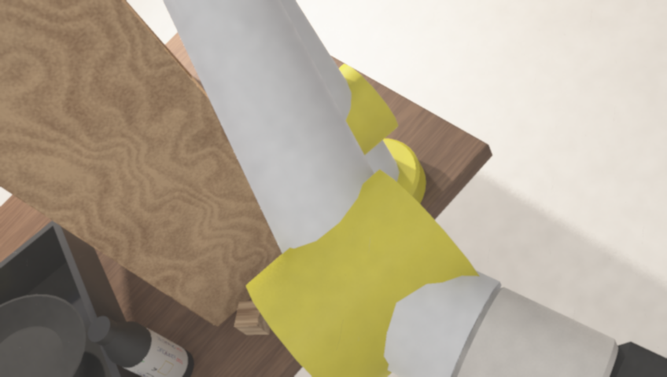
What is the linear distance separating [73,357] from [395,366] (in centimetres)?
66.4

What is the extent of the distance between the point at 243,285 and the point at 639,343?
2.689 feet

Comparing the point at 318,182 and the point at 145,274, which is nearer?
the point at 318,182

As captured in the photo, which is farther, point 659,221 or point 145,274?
point 659,221

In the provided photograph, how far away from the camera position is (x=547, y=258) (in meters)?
1.426

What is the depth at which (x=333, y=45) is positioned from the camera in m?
2.017

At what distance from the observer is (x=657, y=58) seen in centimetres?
156.5

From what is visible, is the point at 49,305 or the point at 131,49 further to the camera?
the point at 49,305

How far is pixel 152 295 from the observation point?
952 millimetres

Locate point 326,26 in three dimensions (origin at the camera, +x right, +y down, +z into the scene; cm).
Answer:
(-2.3, -49.8, 207.4)

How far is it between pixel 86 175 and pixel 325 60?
0.842 feet

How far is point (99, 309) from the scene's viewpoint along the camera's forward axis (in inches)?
35.28

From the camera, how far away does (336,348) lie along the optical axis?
0.355m

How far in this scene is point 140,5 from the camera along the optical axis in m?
2.544

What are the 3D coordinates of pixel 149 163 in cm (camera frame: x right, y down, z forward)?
(-18.2, -2.5, 66.9)

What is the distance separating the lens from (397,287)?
356 millimetres

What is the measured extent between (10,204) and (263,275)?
95.7cm
